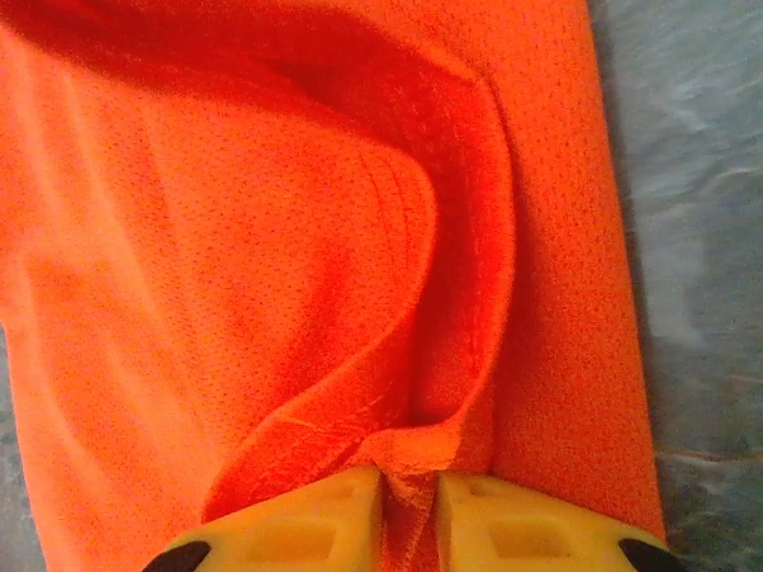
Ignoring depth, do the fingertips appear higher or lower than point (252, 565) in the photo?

higher

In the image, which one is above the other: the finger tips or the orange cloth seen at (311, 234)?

the orange cloth seen at (311, 234)

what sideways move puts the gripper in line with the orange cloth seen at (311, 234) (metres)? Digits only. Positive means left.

0.019

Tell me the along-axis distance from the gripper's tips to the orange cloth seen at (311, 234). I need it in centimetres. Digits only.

2.0

